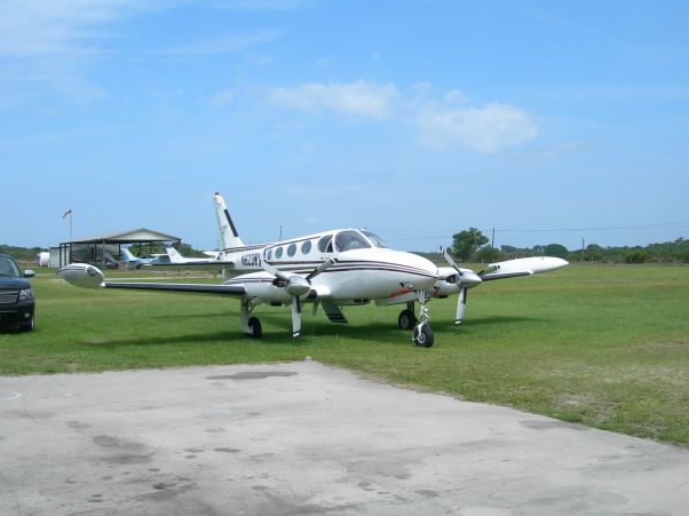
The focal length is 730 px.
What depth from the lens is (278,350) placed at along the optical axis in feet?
51.3

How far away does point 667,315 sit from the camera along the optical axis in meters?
22.7

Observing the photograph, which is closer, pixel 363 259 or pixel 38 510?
pixel 38 510

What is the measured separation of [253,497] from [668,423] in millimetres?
5110

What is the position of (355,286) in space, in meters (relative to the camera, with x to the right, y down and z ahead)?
(0.27, 0.71, 17.95)

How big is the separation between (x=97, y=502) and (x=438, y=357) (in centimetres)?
942

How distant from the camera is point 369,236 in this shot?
738 inches

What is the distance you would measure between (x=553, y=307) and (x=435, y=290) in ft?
29.5

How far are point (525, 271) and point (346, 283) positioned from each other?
274 inches

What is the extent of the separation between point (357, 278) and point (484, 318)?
6371 mm

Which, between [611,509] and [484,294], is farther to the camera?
[484,294]

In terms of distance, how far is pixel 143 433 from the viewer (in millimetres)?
7995

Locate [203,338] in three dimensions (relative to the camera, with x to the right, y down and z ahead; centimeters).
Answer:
(-356, 202, 1822)

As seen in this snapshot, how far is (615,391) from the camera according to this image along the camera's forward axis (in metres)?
10.3

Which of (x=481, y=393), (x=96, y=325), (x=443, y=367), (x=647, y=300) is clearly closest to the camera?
(x=481, y=393)

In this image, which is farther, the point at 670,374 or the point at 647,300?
the point at 647,300

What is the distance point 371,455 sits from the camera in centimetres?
704

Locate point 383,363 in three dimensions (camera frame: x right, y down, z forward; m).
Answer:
(0.74, 1.97, 13.56)

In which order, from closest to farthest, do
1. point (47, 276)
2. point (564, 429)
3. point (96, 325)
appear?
point (564, 429), point (96, 325), point (47, 276)

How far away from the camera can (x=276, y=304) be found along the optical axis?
1805 centimetres

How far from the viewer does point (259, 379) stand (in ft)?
39.3

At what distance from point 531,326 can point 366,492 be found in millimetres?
14856

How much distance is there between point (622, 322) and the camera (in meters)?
20.7
